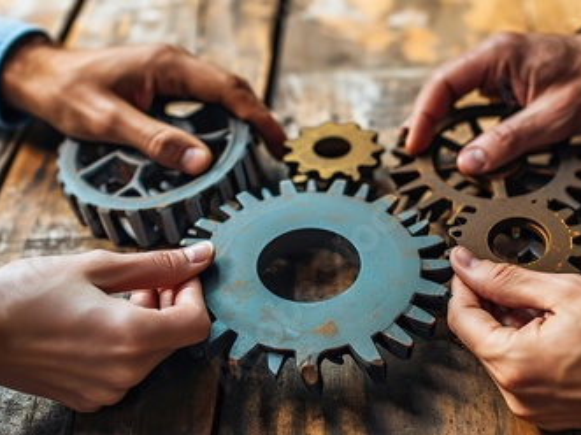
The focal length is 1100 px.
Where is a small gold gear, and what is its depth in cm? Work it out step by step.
Location: (332, 151)
Edge pixels: (285, 156), (381, 148)
Span in pixels = √((381 - 285)² + (156 - 148)²) = 96 px
Physical span ≈ 7.5 cm
Distance = focal length · physical span / span in pixels = 1100 · 7.5 / 96 = 85.9 cm
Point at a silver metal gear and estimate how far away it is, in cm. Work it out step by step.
Location: (334, 318)
Edge pixels: (202, 279), (448, 276)
Span in pixels = √((448 - 202)² + (279 - 276)²) = 246 px
Physical span ≈ 16.5 cm
Distance = focal length · physical span / span in pixels = 1100 · 16.5 / 246 = 73.8 cm
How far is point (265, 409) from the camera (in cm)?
73.1
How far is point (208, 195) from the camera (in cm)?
81.2
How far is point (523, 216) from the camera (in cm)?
77.5
